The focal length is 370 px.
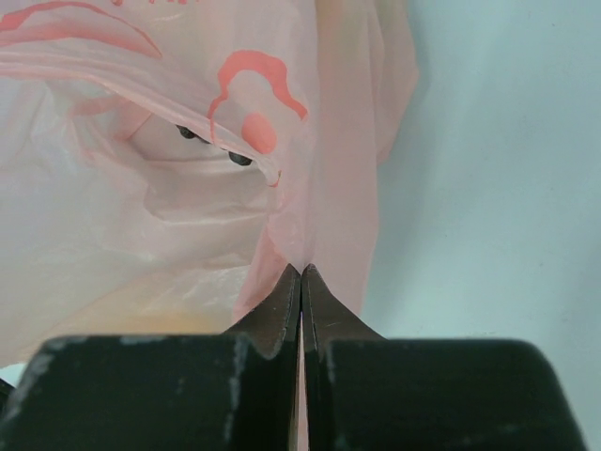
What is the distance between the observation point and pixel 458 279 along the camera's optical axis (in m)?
0.322

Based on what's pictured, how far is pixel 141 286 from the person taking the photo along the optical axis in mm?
359

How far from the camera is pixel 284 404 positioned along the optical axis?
0.202 ft

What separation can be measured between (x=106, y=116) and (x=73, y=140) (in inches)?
1.51

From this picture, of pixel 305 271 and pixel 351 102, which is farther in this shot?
pixel 351 102

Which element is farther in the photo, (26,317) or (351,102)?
(26,317)

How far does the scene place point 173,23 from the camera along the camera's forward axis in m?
0.291

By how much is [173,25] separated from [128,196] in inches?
6.41

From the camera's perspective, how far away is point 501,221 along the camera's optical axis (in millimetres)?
309

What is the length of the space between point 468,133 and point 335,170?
121 millimetres

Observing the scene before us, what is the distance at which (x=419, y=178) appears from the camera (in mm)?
325

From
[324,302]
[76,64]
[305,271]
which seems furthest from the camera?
[76,64]

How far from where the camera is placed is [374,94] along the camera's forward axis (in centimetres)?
30.3

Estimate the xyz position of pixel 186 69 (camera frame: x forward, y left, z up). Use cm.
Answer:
(28.4, 9.0, 11.8)

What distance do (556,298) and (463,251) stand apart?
8.0 centimetres

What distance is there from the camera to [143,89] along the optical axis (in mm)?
277

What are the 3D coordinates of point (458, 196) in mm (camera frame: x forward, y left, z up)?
(317, -132, 22)

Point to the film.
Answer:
[142,216]
